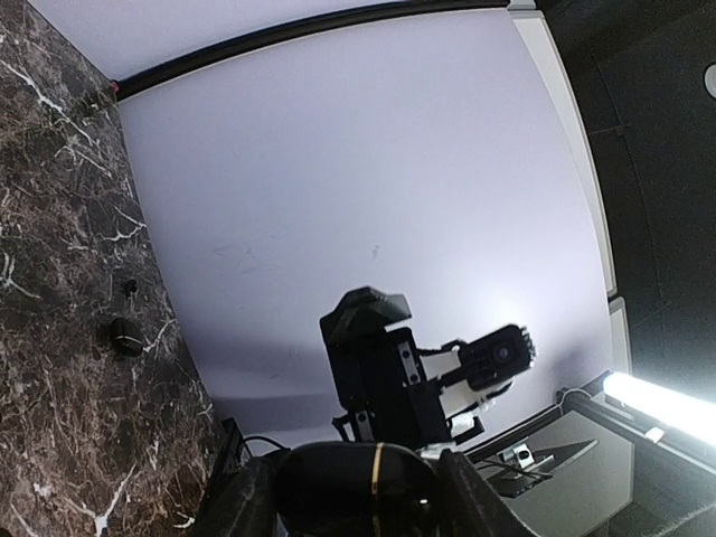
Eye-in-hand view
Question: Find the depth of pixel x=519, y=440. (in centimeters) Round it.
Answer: 80 cm.

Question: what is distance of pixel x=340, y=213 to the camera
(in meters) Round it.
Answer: 0.74 m.

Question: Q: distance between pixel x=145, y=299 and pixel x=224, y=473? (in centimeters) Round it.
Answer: 30 cm.

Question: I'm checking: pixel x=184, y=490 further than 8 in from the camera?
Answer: Yes.

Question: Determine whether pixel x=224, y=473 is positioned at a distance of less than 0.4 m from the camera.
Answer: No.

